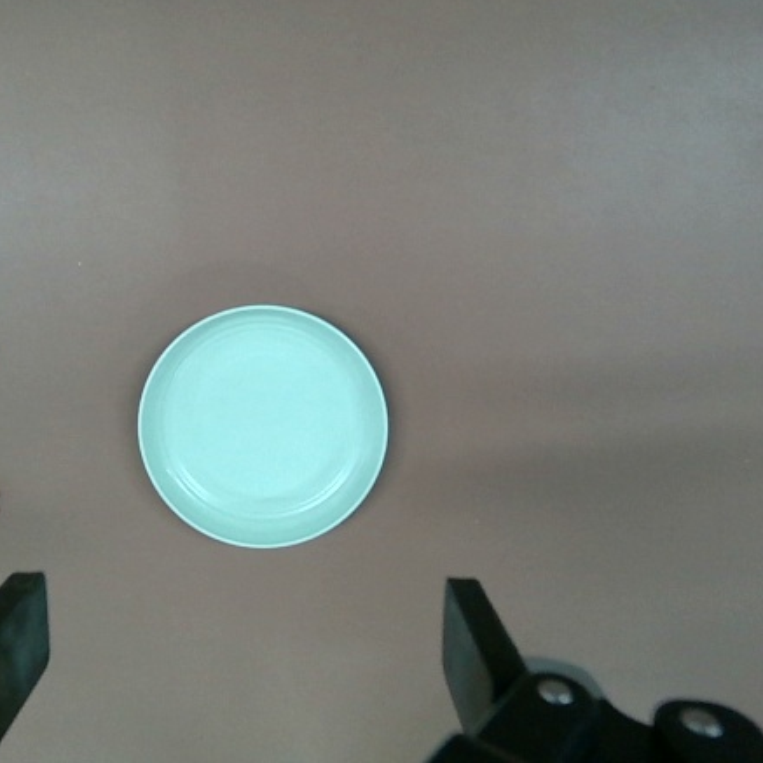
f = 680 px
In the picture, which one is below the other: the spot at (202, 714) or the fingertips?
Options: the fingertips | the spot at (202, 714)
the spot at (202, 714)

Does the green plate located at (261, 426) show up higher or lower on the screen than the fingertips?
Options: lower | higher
higher

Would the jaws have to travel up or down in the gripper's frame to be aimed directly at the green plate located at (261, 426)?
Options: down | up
down

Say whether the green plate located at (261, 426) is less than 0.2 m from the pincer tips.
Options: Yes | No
No

